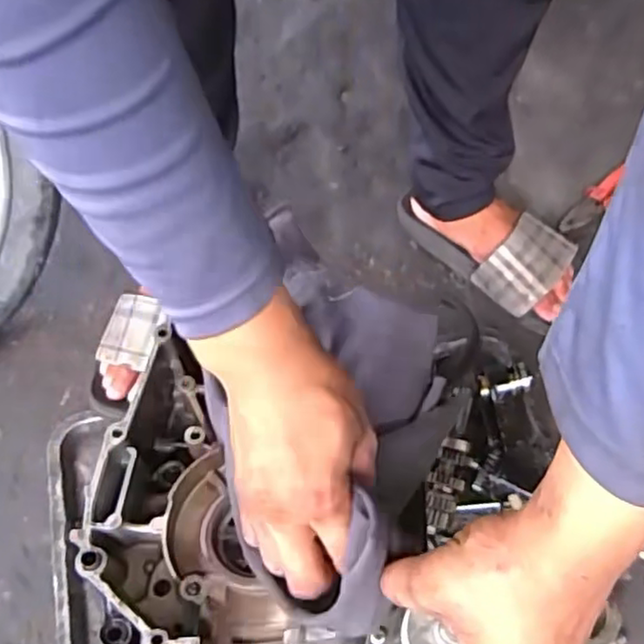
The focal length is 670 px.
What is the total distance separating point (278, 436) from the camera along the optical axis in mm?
334

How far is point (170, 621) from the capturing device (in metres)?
0.384

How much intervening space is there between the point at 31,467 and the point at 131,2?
544 mm

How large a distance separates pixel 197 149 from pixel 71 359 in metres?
0.518

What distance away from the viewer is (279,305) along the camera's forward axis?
34.0cm

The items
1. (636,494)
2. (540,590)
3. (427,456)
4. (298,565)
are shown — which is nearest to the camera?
(636,494)

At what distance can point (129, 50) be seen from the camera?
278 millimetres

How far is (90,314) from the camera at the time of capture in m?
0.782

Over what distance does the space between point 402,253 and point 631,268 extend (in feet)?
1.980

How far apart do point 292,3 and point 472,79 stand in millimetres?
524

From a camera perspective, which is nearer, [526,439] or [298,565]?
[298,565]

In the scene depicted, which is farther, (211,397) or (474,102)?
(474,102)

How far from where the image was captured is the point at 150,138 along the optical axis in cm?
28.5

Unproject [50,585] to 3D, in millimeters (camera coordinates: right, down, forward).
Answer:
(-254, 250, 620)

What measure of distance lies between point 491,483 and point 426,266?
294mm

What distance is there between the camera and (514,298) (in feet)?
2.444

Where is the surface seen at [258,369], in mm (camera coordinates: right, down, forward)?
(-31, 26, 340)

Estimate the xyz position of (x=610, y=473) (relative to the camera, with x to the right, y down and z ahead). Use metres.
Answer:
(0.107, 0.057, 0.237)

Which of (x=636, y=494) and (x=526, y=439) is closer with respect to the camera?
(x=636, y=494)

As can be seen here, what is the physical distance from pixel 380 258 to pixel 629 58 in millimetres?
521

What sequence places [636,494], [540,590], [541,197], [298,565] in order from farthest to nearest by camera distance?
[541,197], [298,565], [540,590], [636,494]

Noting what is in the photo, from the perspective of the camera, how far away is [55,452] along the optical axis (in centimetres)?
67.0

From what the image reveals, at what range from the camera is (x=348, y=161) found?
0.917m
